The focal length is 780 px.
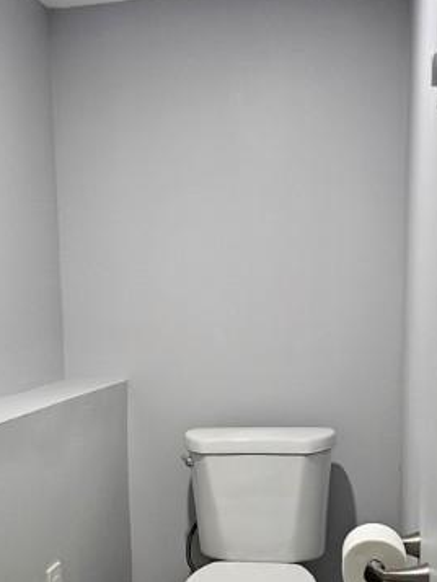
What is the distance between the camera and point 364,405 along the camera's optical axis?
103 inches

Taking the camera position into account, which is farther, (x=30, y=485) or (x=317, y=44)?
(x=317, y=44)

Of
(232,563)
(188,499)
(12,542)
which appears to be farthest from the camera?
(188,499)

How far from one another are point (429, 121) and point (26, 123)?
145cm

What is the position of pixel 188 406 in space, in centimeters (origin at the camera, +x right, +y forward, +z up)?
(-11, 270, -41)

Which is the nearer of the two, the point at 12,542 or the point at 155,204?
the point at 12,542

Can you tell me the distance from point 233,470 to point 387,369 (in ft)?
2.03

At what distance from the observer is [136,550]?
272cm

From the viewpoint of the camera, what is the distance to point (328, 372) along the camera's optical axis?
2.63m

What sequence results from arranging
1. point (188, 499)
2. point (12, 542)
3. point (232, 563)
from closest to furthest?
point (12, 542) < point (232, 563) < point (188, 499)

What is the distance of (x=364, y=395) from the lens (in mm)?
2606

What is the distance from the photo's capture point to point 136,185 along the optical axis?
2.76 meters

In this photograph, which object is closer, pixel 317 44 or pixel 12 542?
pixel 12 542

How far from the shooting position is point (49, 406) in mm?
2063

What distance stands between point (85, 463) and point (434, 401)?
130cm

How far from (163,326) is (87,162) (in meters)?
0.63

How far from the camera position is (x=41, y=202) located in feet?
8.77

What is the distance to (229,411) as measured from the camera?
267 centimetres

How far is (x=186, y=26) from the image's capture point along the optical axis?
107 inches

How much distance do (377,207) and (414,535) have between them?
1268 mm

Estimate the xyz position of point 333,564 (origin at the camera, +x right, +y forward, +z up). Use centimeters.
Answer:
(40, 259, -94)

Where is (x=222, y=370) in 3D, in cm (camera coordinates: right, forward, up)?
(1, 269, -28)

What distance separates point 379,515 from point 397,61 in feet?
4.81
